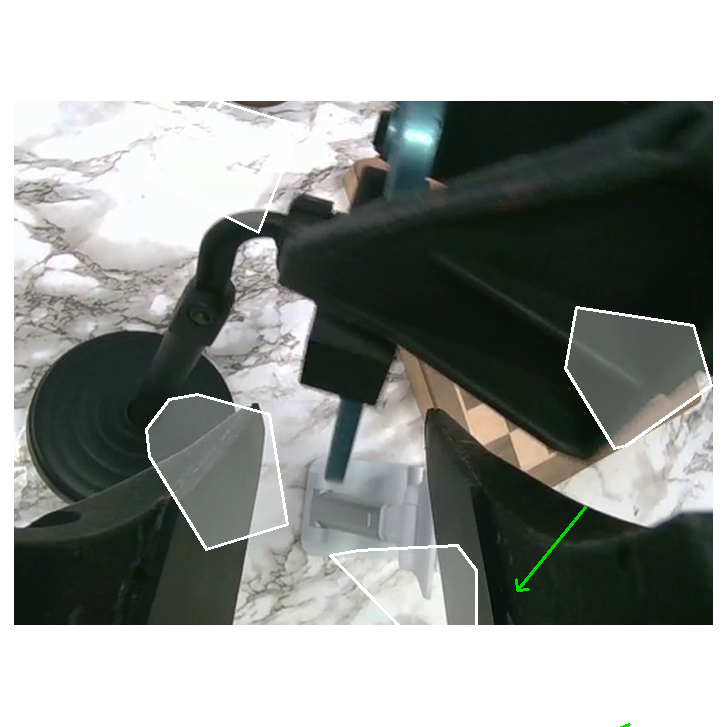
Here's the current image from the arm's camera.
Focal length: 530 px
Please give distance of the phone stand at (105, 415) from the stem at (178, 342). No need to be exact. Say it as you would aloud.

Five inches.

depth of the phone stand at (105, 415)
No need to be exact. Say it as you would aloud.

Twelve inches.

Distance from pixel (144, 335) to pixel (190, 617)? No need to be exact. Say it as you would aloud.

Ten inches.

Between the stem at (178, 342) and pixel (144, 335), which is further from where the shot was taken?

Pixel (144, 335).

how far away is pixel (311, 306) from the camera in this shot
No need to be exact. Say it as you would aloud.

Fifteen inches.

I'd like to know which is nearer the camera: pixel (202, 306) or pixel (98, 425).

Pixel (202, 306).

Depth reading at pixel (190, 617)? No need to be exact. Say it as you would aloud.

Three inches.

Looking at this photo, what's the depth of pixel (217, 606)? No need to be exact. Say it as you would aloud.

Four inches.

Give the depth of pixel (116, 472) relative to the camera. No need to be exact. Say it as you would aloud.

Twelve inches.

